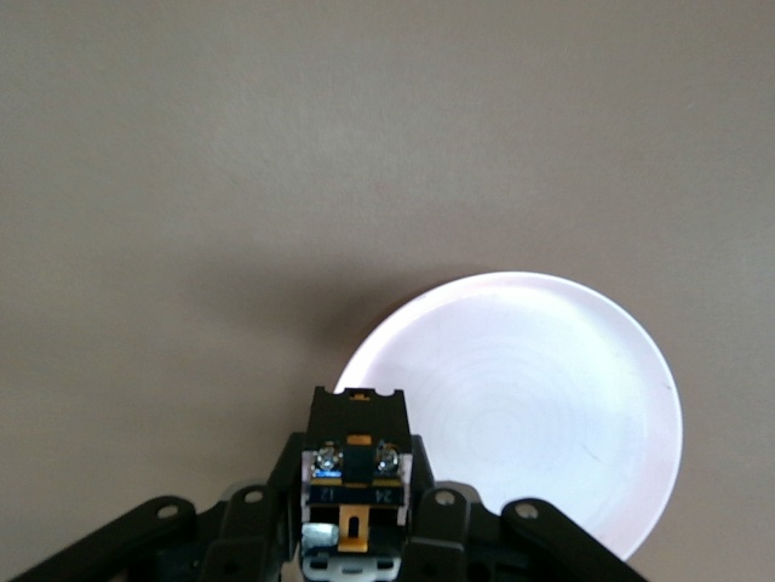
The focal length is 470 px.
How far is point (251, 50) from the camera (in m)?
0.223
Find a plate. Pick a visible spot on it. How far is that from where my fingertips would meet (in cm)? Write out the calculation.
Where the fingertips would meet: at (359, 463), depth: about 16.4 cm
Plate: at (541, 394), depth: about 24.7 cm
Forward = object depth - fingertip depth = 24.7 - 16.4 = 8.3 cm
Right of the fingertips: about 9.1 cm
Down from the fingertips: about -0.6 cm
Total distance = sqrt(forward^2 + right^2 + down^2) = sqrt(8.3^2 + 9.1^2 + (-0.6)^2) = 12.3 cm
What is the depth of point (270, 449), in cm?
25.3
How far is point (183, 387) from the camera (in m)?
0.246
